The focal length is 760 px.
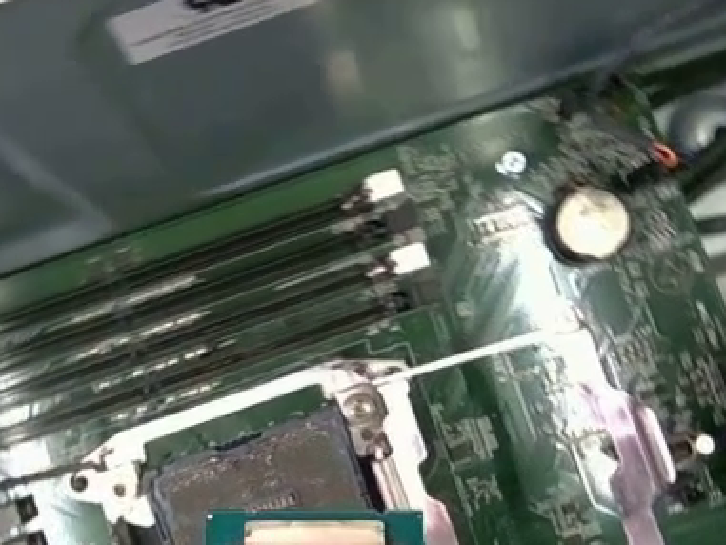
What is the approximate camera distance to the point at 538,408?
21.9 centimetres

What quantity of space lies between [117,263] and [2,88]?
0.11 meters

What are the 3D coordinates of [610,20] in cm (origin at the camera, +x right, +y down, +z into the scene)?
(5.8, -5.9, 18.9)

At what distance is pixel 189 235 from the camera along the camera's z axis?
0.21m

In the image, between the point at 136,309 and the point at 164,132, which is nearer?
the point at 164,132

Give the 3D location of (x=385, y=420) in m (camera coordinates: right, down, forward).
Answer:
(0.006, 0.040, 0.208)

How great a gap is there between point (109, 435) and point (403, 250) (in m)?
0.10

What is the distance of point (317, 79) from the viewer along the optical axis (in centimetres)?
15.3

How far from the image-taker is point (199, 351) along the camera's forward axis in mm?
210

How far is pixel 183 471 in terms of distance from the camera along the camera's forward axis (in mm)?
204

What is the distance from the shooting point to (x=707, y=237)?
0.24 metres

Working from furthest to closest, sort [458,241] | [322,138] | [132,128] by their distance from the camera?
[458,241] → [322,138] → [132,128]

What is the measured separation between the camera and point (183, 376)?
0.21 metres

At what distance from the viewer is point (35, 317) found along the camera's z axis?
205 millimetres

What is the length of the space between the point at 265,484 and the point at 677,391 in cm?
11.9

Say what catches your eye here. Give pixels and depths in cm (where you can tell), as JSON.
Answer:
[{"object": "cpu cover", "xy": [620, 452], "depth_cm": 21.8}, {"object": "slim wire locking lever", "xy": [473, 357]}]

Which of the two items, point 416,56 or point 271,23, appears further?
point 416,56

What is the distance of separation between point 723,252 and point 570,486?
8.8 cm
